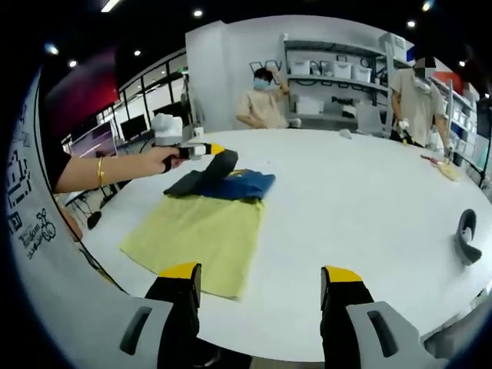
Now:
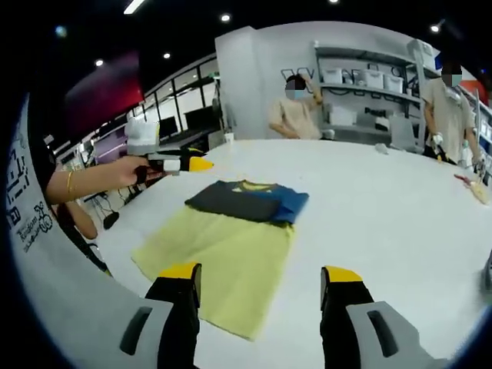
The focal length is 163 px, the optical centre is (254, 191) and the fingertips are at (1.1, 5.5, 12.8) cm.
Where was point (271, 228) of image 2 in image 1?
[244, 205]
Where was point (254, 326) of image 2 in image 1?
[237, 288]
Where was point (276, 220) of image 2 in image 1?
[247, 196]
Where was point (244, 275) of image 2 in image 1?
[224, 245]
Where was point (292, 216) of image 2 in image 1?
[261, 193]
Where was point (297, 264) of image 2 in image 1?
[268, 232]
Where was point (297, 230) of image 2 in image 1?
[266, 205]
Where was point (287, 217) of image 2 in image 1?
[256, 194]
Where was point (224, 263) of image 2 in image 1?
[206, 237]
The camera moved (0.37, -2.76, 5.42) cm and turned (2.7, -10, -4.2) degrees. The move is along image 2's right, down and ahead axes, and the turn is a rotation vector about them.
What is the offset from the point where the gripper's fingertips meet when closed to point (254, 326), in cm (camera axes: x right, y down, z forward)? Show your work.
In image 1: (237, 288)
Lens distortion: too large to triangulate
Depth ~ 18.1 cm
Right of the camera ~ 0.0 cm
Down from the camera ~ 20.2 cm
From the fingertips = (right, down, depth) - fingertips = (0.0, 20.2, 18.1) - (1.1, 5.5, 12.8) = (-1.1, 14.7, 5.3) cm
Between the fingers? no
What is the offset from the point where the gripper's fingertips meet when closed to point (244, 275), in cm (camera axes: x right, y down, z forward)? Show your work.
In image 1: (224, 245)
Lens distortion: too large to triangulate
Depth ~ 26.9 cm
Right of the camera ~ -1.9 cm
Down from the camera ~ 15.3 cm
From the fingertips = (right, down, depth) - fingertips = (-1.9, 15.3, 26.9) - (1.1, 5.5, 12.8) = (-3.0, 9.8, 14.1) cm
Between the fingers? no
